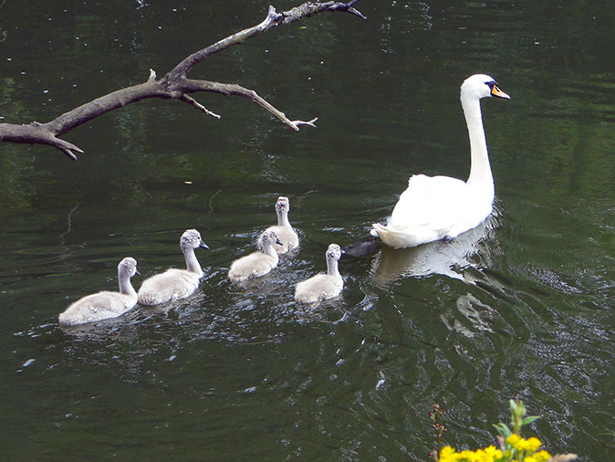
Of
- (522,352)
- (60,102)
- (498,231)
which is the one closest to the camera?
(522,352)

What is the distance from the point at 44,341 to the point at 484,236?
4217 millimetres

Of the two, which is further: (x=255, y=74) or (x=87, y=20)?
(x=87, y=20)

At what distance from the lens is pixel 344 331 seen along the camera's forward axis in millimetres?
6090

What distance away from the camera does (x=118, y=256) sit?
7.54 meters

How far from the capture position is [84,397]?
17.6 ft

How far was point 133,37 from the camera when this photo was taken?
15160 millimetres

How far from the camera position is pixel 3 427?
5.07 meters

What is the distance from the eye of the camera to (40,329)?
6257mm

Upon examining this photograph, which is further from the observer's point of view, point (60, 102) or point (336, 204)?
point (60, 102)

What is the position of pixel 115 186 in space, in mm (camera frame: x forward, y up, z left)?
(9456, 492, 2133)

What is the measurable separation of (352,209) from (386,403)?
3.68m

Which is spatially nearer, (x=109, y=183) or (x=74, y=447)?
(x=74, y=447)

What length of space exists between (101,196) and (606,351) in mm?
5580

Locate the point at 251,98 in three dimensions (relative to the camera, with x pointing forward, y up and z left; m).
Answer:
(5.98, 0.93, 0.39)

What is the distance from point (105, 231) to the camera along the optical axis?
8.19 metres

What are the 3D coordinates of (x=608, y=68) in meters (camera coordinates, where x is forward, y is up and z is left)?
(13.52, 2.59, -4.81)

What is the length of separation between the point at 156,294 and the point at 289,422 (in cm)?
214

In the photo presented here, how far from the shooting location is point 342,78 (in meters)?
13.3

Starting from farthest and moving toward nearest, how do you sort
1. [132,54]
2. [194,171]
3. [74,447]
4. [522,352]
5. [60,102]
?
1. [132,54]
2. [60,102]
3. [194,171]
4. [522,352]
5. [74,447]

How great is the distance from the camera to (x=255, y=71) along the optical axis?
44.1 ft

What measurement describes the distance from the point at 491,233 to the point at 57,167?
519cm

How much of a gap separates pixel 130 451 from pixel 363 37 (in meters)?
11.7
